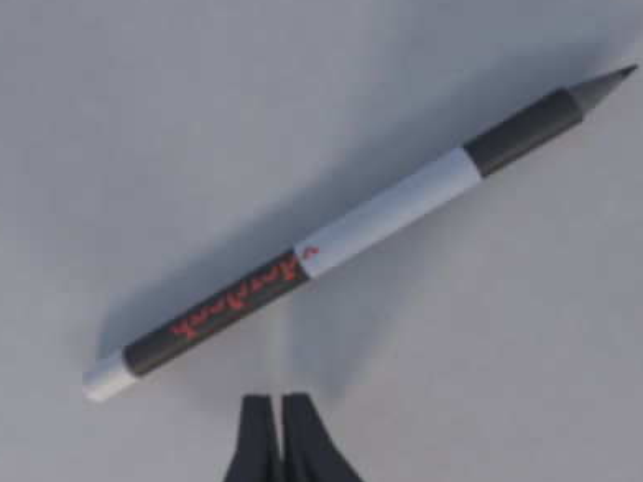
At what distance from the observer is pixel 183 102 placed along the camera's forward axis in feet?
0.470

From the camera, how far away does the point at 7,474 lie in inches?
6.34

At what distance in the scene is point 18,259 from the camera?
152 millimetres

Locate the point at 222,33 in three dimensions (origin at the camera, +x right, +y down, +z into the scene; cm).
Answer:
(-2.3, -4.8, 14.0)

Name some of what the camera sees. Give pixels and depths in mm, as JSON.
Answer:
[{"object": "pen", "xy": [354, 231], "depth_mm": 135}]

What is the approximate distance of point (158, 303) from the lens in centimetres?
15.1

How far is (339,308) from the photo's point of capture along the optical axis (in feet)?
0.482

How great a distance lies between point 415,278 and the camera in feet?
0.474

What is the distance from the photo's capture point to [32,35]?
0.144m

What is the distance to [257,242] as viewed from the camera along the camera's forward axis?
0.146m
